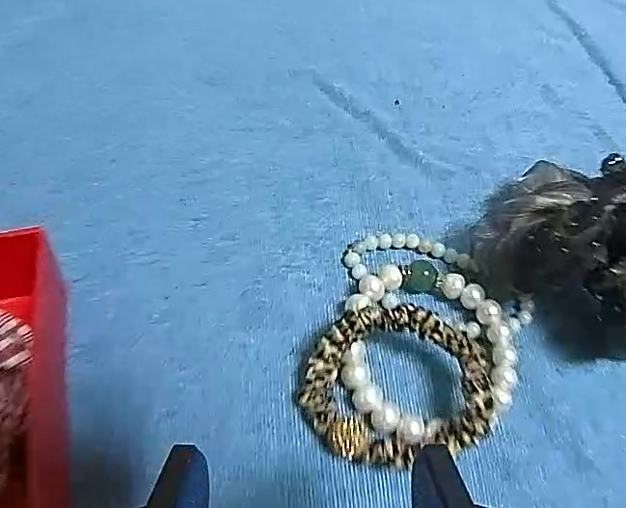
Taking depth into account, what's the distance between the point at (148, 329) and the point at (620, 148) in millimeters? 257 millimetres
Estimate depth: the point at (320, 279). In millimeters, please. 225 millimetres
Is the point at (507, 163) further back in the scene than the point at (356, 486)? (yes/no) yes
